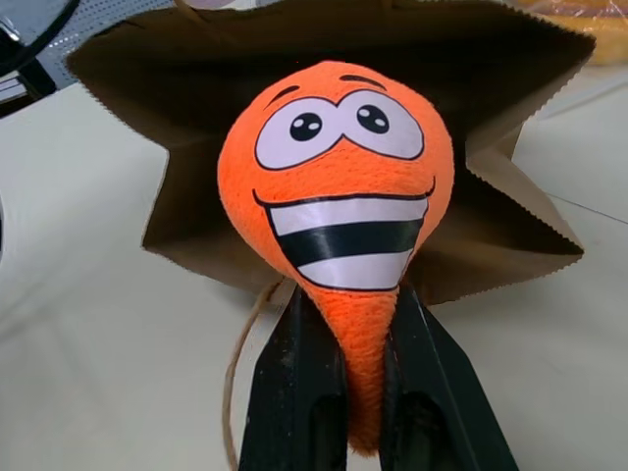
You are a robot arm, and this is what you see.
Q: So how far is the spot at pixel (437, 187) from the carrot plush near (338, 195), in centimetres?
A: 2.6 cm
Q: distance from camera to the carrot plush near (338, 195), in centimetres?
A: 7.5 cm
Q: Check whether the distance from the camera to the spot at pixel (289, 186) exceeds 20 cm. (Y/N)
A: N
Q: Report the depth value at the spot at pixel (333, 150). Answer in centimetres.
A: 8.0 cm
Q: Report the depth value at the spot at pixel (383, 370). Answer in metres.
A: 0.068 m
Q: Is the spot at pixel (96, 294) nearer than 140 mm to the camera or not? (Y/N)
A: N
